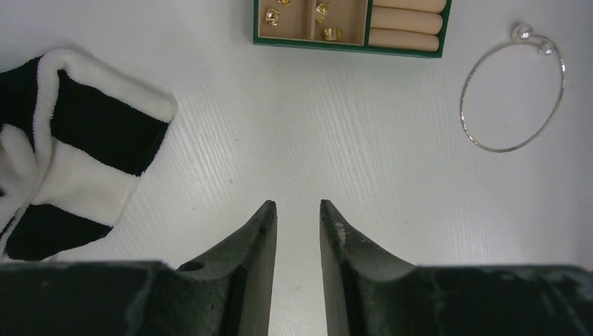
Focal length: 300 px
From the camera's view, which of the two is not the leftmost: the tiny stud earring at (332,33) or the pearl bead at (522,33)?
The pearl bead.
Name the side of the pearl bead at (522,33) where the tiny stud earring at (332,33) is, left or right.
Left.
Moving the black-and-white striped cloth at (85,120) away from the photo's centre by pulling: which side is the puller on, left or right?
Left.
